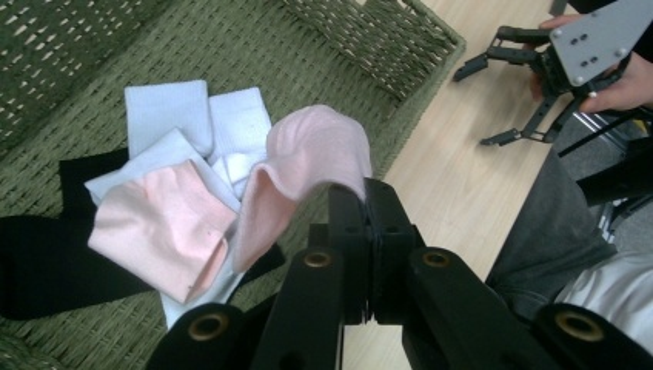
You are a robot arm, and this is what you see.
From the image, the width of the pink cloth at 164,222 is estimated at 3.7 inches.
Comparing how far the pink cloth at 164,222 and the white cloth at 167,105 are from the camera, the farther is the white cloth.
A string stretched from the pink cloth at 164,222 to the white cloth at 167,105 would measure 4.6 inches.
